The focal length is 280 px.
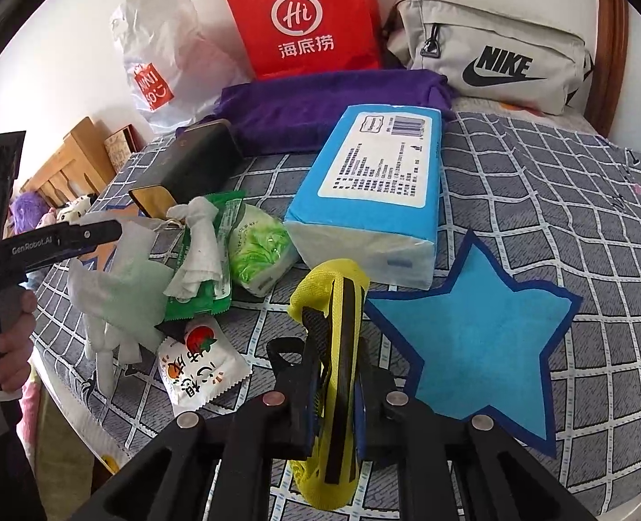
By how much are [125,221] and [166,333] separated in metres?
0.100

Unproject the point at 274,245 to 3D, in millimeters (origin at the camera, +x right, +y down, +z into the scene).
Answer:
(-32, -11, 190)

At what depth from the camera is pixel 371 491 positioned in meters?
0.106

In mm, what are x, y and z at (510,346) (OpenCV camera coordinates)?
(113, 50, 132)

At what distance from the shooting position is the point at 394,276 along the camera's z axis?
173mm

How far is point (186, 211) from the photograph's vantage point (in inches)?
8.02

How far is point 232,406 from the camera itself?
0.508 feet

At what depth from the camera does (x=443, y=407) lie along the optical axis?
0.412 feet

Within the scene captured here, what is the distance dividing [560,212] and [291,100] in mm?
406

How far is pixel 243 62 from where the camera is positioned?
431 mm

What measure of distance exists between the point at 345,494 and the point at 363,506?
50 millimetres

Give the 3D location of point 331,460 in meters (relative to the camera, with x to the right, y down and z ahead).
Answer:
(0.003, 0.070, 0.079)

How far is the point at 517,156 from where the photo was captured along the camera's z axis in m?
0.228

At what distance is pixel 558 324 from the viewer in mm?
126

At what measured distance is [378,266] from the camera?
16.8 centimetres

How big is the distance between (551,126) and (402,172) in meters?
0.338

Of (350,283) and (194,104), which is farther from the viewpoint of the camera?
(194,104)

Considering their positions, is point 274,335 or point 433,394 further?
point 274,335

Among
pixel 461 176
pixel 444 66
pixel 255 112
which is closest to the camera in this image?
pixel 461 176

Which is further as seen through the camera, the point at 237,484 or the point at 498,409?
the point at 498,409

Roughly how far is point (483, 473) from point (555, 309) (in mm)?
147

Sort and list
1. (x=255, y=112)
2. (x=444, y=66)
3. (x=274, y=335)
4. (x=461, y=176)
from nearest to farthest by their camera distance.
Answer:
(x=274, y=335)
(x=461, y=176)
(x=444, y=66)
(x=255, y=112)

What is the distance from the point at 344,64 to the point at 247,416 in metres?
0.484
